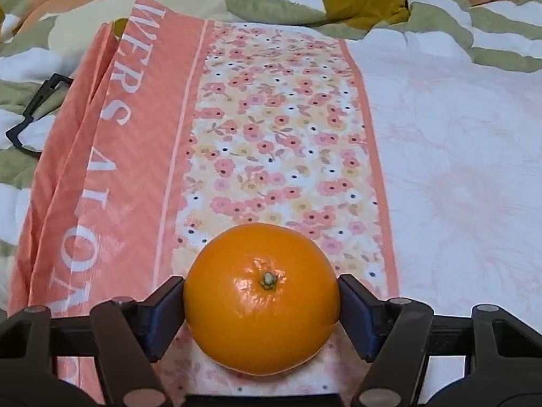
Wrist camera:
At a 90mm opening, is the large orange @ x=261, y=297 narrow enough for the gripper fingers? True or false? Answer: true
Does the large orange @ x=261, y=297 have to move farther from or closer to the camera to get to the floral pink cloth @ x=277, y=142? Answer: farther
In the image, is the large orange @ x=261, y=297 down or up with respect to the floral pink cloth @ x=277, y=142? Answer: down
